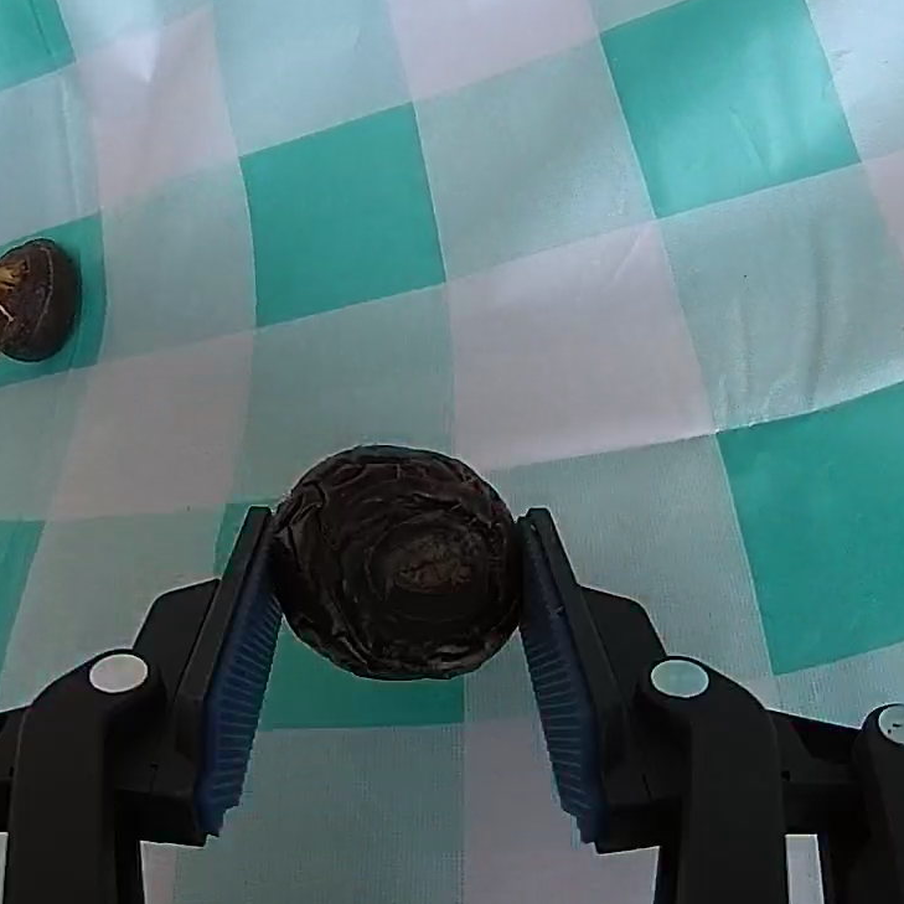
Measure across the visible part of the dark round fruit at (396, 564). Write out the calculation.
True size ≈ 3.6 cm
Endpoints: (396, 448), (396, 681)
Apparent size = 681 - 448 = 233 px
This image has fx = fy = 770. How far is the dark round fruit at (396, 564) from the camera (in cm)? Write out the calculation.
Distance from the camera = focal length * true size / apparent size = 770 * 3.6 / 233 = 11.9 cm
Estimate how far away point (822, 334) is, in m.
0.155
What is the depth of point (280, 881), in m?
0.114
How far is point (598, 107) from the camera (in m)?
0.188
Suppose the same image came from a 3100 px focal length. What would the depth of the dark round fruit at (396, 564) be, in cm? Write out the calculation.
Distance from the camera = focal length * true size / apparent size = 3100 * 3.6 / 233 = 47.9 cm
